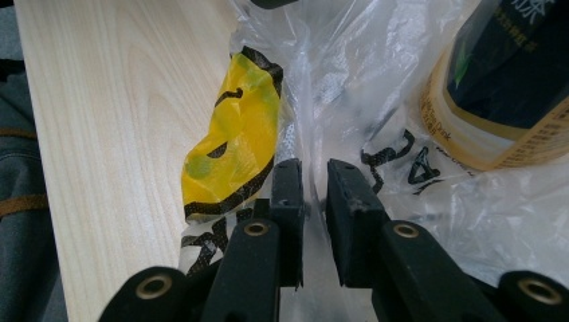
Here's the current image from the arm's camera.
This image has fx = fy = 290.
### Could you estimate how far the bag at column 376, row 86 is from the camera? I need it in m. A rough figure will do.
0.13 m.

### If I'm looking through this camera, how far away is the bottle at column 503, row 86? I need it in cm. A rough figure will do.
9 cm from the camera.

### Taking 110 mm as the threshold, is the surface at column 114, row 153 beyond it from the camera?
yes

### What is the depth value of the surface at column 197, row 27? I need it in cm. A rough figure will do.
It's roughly 18 cm from the lens.

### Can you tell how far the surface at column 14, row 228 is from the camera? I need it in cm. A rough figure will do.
That's 21 cm.

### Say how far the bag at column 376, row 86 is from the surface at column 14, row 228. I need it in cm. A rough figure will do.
I'd say 26 cm.

